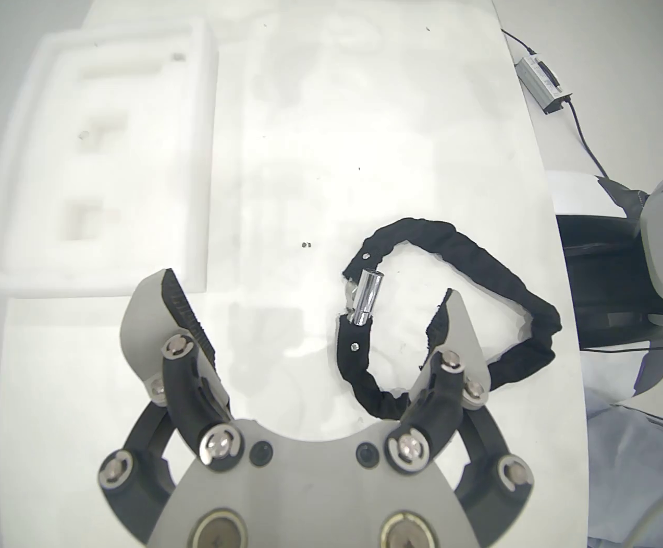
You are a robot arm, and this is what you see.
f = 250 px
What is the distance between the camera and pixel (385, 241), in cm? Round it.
24 cm.
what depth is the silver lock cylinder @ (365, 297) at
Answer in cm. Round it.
That's 21 cm.
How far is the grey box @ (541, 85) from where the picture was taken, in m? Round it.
It's 1.08 m away.
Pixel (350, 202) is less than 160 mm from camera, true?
no
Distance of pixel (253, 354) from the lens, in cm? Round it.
The camera is 23 cm from pixel (253, 354).
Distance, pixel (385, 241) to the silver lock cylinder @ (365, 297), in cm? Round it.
Somewhere around 6 cm.
